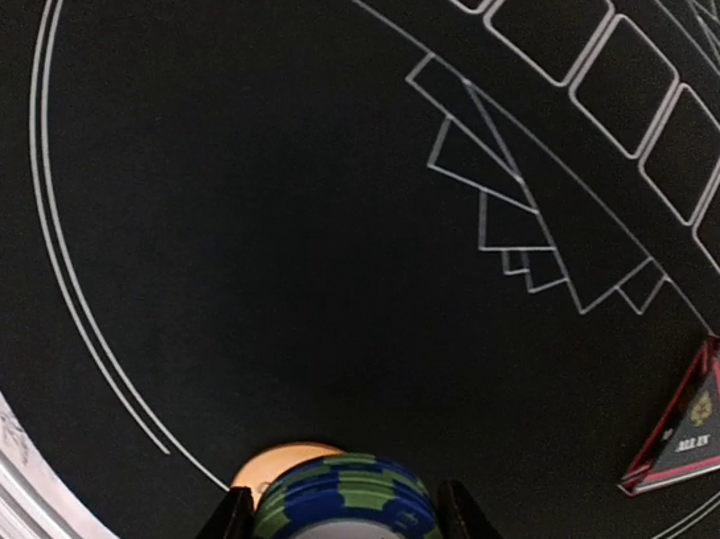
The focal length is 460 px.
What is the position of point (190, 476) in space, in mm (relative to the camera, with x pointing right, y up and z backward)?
(-55, -67, -131)

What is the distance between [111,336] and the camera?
0.125m

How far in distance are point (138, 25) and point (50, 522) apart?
0.187 meters

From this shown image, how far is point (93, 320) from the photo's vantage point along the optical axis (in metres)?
0.124

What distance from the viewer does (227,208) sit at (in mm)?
124

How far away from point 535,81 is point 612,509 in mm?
163

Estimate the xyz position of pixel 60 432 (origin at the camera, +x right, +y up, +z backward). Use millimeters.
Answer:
(-103, -56, -126)

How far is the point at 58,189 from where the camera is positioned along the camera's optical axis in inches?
4.66

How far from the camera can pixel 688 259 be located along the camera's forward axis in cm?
13.9

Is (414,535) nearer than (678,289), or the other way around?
(414,535)

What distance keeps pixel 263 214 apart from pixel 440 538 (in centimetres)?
9.3

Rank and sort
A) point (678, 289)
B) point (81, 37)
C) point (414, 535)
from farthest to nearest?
point (678, 289)
point (81, 37)
point (414, 535)

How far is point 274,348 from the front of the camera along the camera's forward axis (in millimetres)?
129

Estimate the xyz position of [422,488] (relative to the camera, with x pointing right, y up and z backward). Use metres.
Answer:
(0.013, -0.043, -0.083)

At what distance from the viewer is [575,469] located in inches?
5.64

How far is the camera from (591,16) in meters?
0.127

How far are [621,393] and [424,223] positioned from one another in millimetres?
96

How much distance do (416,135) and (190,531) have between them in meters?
0.150

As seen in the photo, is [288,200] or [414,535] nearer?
[414,535]

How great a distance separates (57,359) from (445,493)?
0.124 metres

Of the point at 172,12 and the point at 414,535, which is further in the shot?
the point at 172,12

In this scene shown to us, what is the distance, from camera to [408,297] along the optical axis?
131 millimetres

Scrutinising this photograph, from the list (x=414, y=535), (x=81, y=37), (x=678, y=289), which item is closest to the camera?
(x=414, y=535)
